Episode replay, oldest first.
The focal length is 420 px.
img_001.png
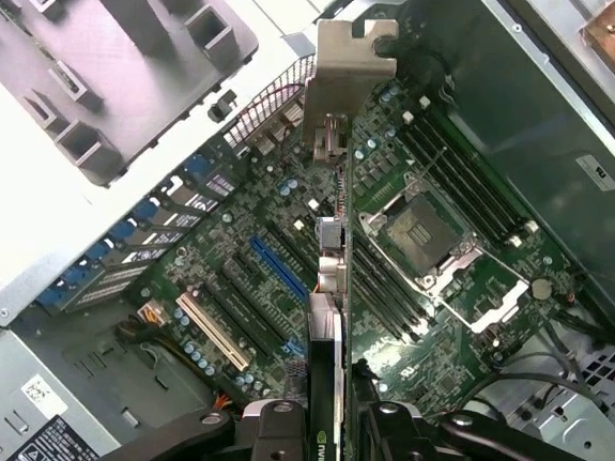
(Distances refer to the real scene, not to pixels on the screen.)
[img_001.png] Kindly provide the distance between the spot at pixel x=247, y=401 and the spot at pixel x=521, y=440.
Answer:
31.8 cm
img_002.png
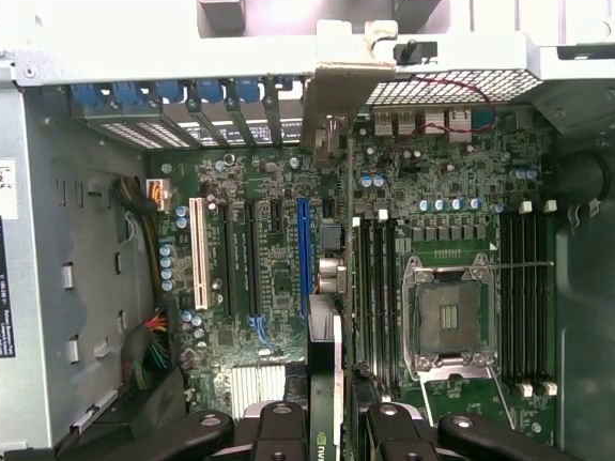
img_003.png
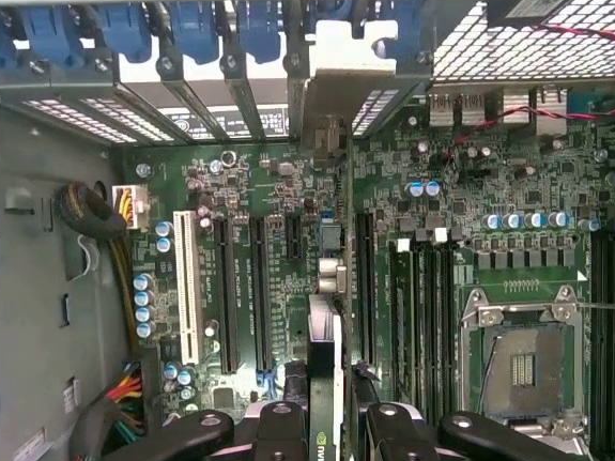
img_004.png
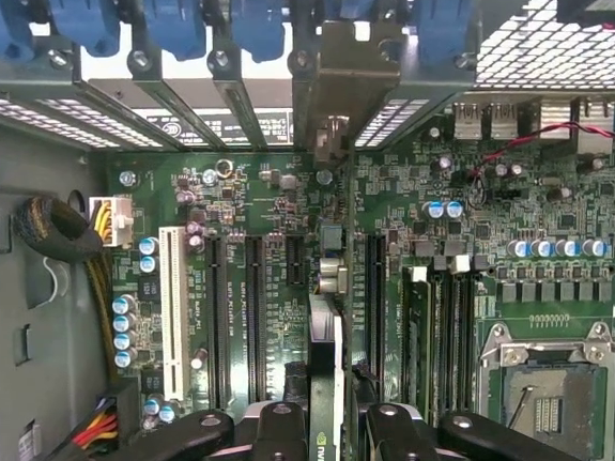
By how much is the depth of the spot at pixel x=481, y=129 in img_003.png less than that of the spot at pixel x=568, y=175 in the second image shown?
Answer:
8.3 cm
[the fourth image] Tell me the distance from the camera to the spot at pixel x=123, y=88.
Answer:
11.8 cm
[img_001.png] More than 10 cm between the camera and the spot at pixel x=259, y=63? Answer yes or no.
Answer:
yes
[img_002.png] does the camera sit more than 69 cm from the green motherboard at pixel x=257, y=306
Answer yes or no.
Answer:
no
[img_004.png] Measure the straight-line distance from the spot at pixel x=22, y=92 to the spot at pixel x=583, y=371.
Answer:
27.4 cm
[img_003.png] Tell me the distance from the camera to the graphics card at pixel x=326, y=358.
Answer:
12.7 cm
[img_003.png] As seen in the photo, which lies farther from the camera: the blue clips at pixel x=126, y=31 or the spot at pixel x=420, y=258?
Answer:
the spot at pixel x=420, y=258
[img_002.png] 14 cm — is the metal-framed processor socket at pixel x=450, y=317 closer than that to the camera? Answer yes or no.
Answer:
no
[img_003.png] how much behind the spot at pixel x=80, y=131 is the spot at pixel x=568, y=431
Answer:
5.6 cm
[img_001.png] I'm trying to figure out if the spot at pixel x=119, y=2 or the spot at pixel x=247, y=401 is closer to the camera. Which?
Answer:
the spot at pixel x=119, y=2
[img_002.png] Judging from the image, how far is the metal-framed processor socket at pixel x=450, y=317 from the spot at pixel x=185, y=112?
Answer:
25.2 cm
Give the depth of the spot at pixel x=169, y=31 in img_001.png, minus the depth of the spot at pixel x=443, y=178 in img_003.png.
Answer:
15.2 cm
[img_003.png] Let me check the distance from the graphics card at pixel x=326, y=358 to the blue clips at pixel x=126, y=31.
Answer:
11.2 cm
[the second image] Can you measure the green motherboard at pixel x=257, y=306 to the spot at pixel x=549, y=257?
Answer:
24.2 cm
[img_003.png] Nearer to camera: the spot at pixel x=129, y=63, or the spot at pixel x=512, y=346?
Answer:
the spot at pixel x=129, y=63
